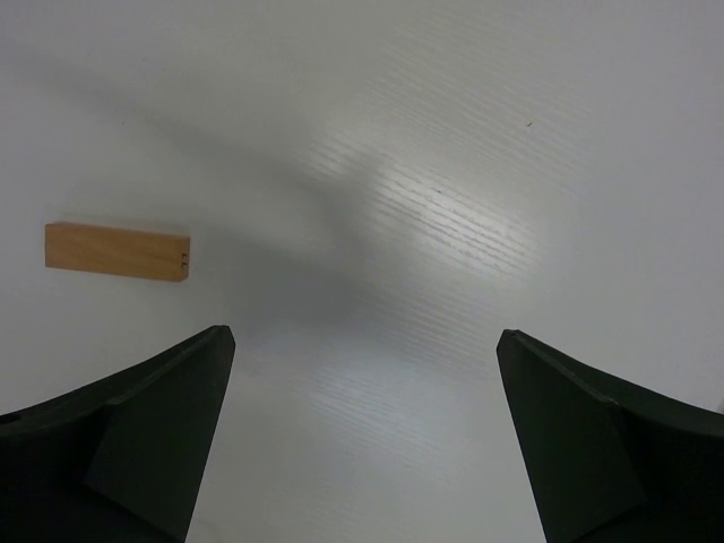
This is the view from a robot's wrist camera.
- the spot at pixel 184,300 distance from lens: 26.3 centimetres
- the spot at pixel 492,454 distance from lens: 29.1 centimetres
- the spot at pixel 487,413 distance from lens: 28.5 centimetres
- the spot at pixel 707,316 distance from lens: 27.8 centimetres
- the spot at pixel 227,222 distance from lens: 25.6 centimetres
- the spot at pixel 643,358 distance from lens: 28.2 centimetres
